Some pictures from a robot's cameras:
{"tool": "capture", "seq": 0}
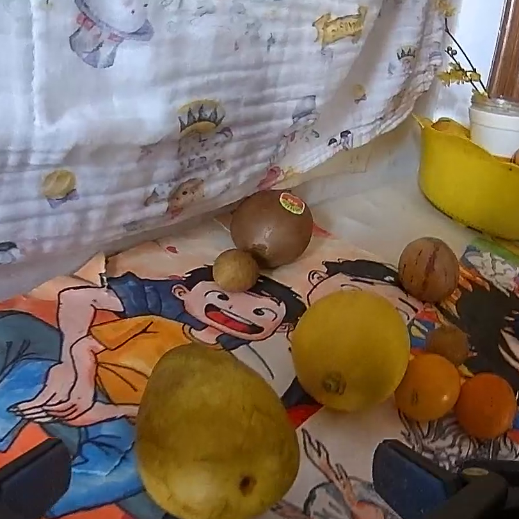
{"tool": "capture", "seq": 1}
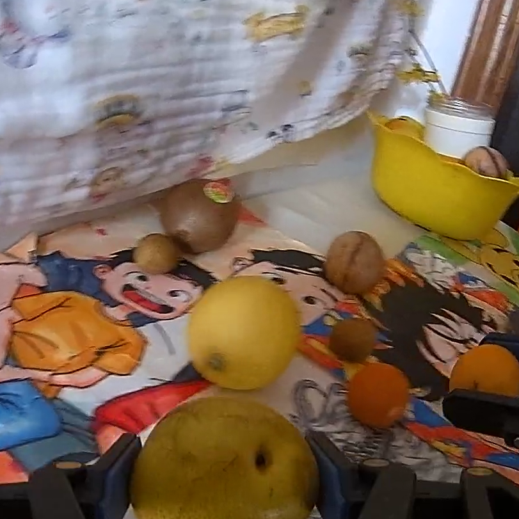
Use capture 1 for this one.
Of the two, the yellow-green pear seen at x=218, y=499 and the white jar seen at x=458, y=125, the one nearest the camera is the yellow-green pear.
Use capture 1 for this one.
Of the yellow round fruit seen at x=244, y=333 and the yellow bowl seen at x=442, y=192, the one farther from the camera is the yellow bowl.
